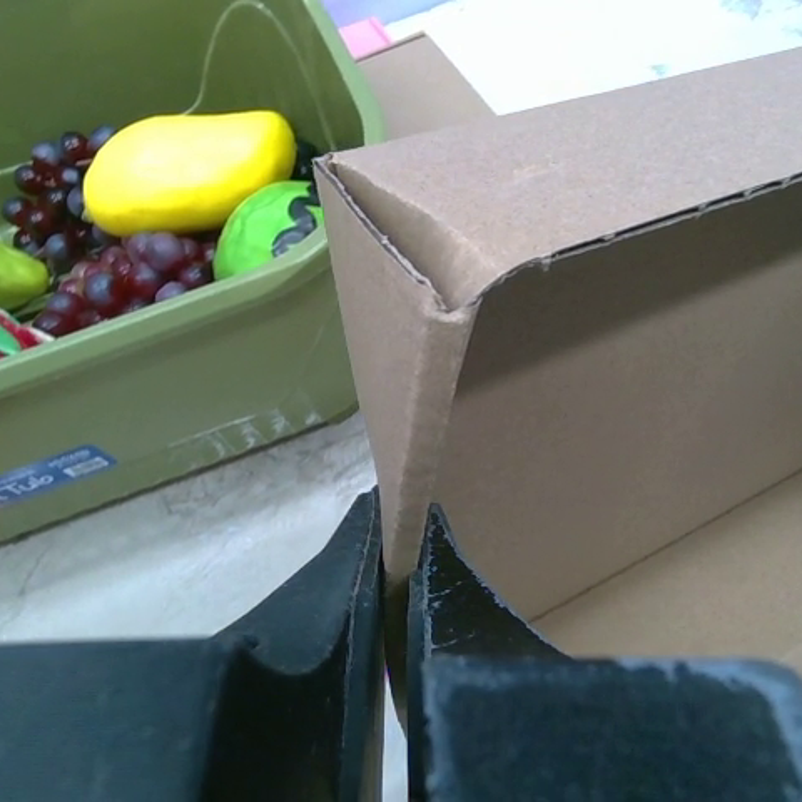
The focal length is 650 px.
To grab the yellow mango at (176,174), should the gripper move toward the left or right side of the image?
(A) left
(B) right
(A) left
Would moving the gripper left in the camera's view bring it closer to the green ball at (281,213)?
(A) no
(B) yes
(B) yes
